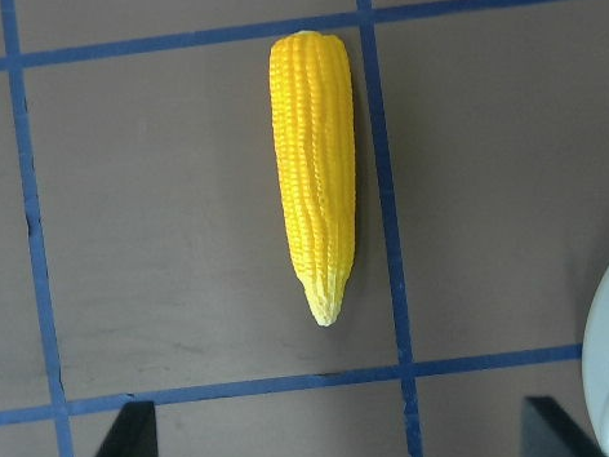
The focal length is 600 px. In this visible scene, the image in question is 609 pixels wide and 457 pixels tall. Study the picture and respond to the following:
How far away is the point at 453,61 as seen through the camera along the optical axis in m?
0.40

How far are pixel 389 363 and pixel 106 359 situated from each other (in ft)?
0.64

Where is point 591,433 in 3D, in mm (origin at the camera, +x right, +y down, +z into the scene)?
(194, 138, 415)

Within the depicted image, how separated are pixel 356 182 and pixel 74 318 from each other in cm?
21.5

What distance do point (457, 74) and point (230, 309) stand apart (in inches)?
8.71

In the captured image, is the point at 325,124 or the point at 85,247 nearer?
the point at 325,124

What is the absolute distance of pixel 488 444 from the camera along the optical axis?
1.374 ft

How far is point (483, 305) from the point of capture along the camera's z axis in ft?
1.35

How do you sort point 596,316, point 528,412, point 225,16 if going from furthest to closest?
point 225,16, point 596,316, point 528,412

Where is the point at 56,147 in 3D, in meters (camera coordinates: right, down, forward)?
(-0.169, -0.055, 0.401)

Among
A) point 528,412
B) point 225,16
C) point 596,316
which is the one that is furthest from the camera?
point 225,16

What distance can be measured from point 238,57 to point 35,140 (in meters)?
0.15

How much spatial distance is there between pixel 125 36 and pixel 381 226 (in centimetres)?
21.6

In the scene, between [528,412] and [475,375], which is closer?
[528,412]

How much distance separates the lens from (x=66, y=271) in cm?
40.8

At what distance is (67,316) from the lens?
16.19 inches

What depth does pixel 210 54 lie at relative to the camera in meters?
0.40

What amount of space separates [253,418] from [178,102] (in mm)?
223

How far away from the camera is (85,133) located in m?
0.40

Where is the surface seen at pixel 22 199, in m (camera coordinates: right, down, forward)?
(-0.193, -0.020, 0.404)

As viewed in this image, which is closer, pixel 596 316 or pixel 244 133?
pixel 596 316

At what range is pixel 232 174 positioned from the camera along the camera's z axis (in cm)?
40.4

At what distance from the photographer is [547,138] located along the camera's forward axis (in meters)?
0.40
